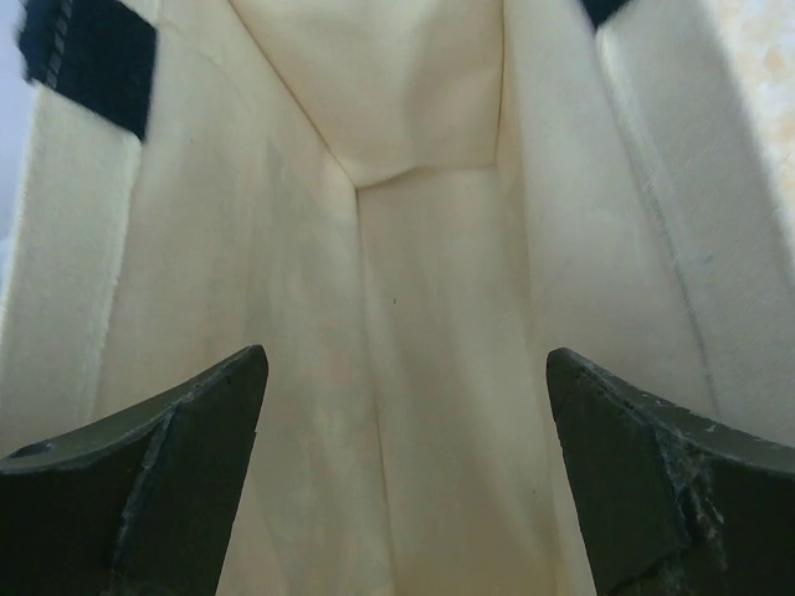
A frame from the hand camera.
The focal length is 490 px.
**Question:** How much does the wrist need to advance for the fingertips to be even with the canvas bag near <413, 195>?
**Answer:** 0.216 m.

